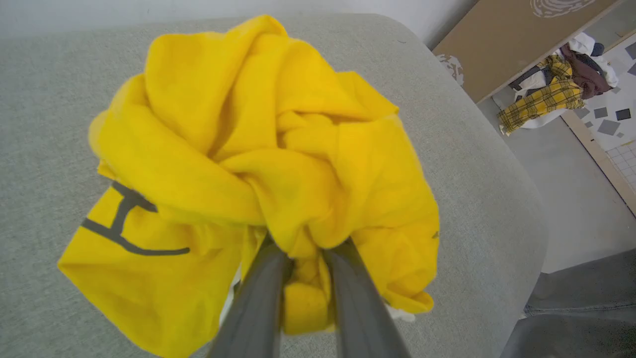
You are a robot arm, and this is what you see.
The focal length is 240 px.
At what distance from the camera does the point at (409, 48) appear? 17.4 inches.
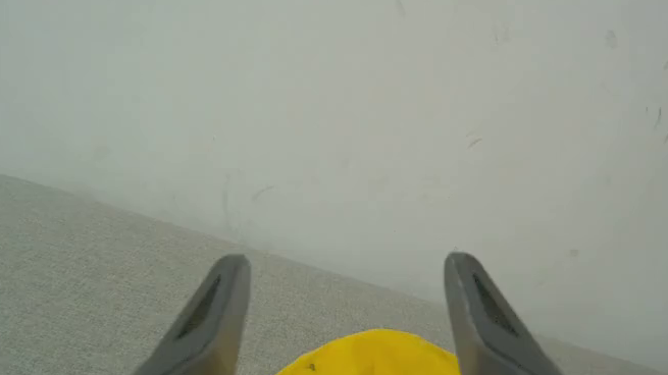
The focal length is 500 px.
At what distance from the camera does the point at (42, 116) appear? 22.0 inches.
